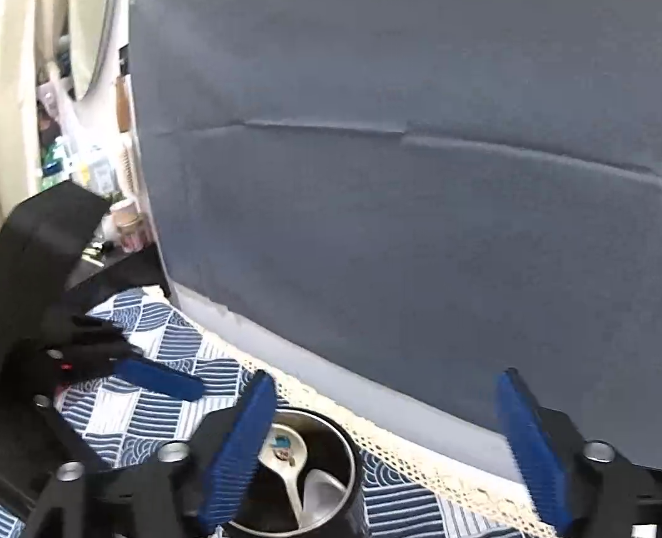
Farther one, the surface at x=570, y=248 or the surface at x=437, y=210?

The surface at x=437, y=210

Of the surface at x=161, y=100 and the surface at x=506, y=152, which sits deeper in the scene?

The surface at x=161, y=100

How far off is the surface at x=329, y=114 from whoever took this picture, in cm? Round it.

34 centimeters

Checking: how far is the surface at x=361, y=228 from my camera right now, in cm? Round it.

38 centimeters

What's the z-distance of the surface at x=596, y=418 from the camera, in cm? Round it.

28 centimeters

